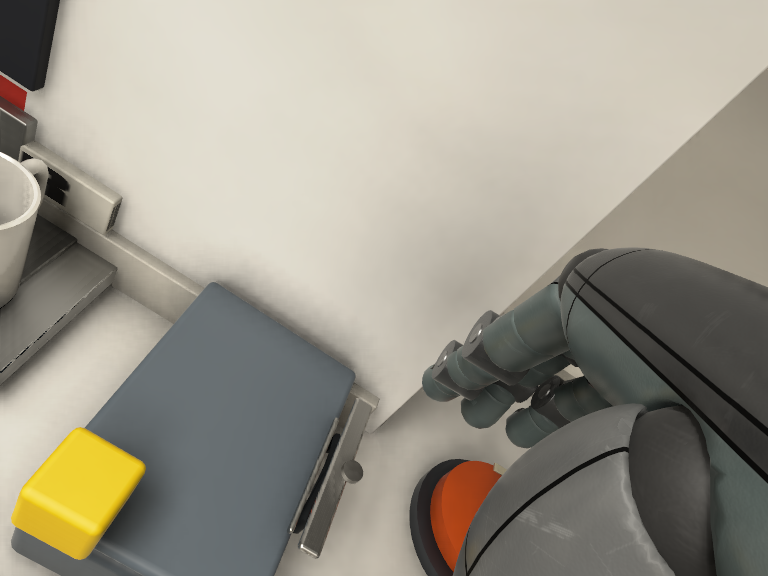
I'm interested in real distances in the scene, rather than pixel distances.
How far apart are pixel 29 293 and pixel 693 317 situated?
48.1 cm

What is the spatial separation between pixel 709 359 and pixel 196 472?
354 mm

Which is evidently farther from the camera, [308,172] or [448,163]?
[308,172]

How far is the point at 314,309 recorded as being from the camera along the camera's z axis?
0.491 m

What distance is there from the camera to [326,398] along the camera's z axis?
1.536 ft

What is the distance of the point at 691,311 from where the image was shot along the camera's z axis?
0.303 feet

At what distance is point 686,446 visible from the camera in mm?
77

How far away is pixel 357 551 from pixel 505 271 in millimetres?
265

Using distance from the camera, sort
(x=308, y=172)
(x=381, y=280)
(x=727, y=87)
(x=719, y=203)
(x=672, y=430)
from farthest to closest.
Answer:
(x=719, y=203), (x=381, y=280), (x=308, y=172), (x=727, y=87), (x=672, y=430)

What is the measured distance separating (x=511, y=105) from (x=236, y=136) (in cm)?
19.4

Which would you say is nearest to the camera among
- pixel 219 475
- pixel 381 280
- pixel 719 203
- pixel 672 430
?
pixel 672 430

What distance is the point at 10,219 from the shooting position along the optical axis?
1.381 ft

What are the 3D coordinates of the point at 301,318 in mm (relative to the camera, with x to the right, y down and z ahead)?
(-72, 27, 501)

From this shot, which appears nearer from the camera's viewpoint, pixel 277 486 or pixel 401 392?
pixel 277 486

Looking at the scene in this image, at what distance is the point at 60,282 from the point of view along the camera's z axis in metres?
0.466

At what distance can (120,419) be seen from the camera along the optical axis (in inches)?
14.52

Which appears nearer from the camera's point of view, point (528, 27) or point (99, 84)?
point (528, 27)

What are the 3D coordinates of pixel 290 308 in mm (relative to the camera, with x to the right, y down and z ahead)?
(-81, 18, 497)

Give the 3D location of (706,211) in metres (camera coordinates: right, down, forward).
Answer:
(0.343, -0.081, 0.611)

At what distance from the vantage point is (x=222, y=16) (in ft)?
1.199

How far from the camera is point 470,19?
0.331 metres

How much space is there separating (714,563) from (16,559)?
0.417 m
